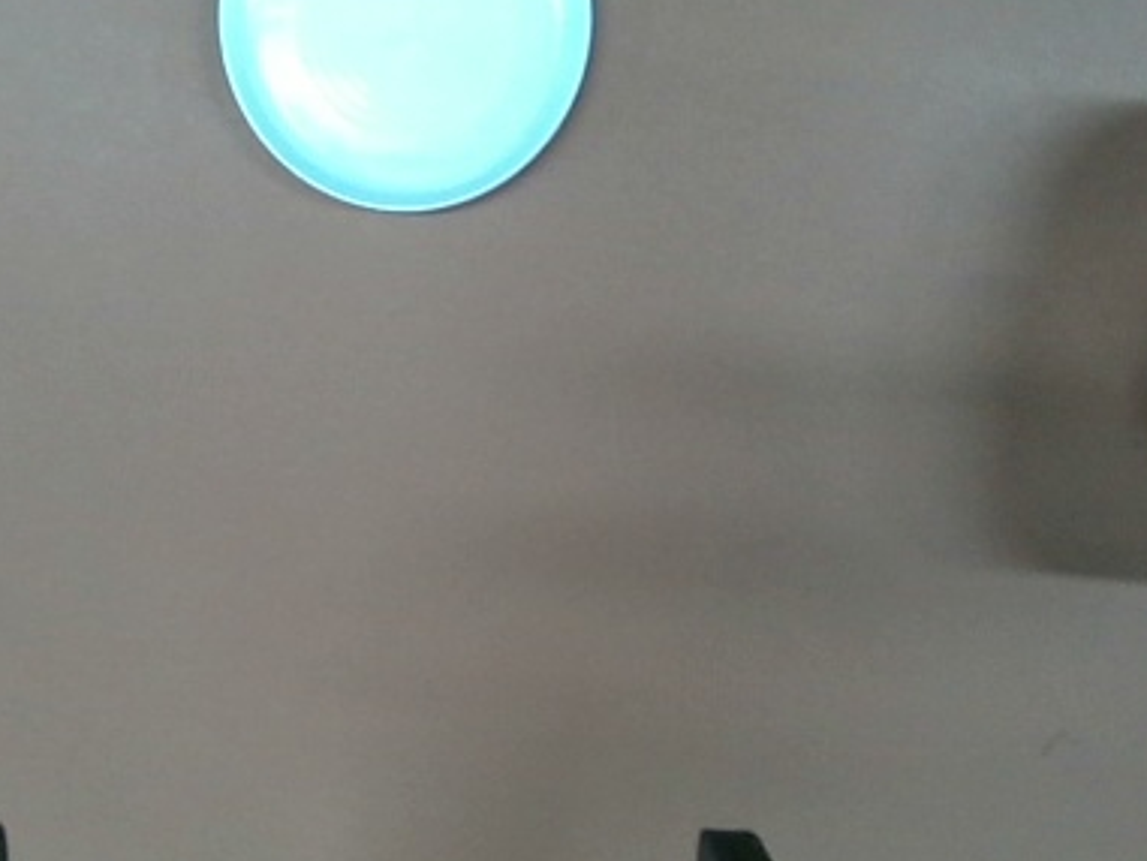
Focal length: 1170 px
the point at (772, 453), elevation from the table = 0cm
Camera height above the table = 63cm
